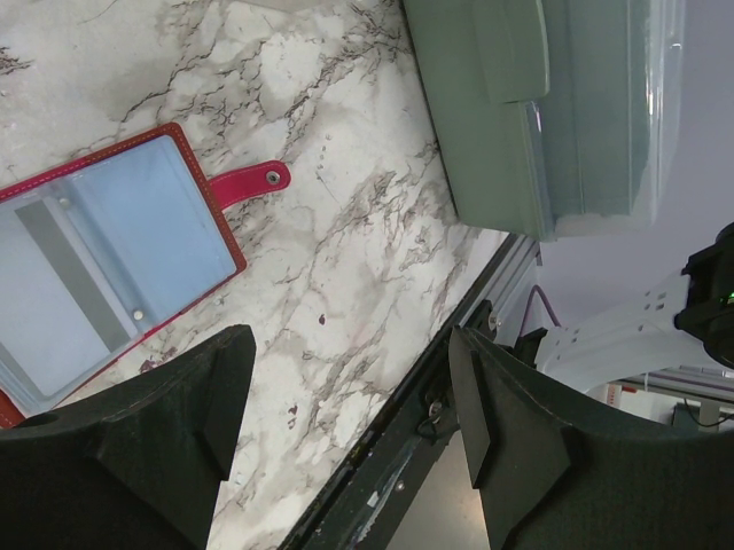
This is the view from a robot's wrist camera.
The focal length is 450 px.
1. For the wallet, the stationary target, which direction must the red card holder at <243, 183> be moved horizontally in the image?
left
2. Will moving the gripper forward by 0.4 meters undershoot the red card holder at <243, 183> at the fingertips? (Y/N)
N
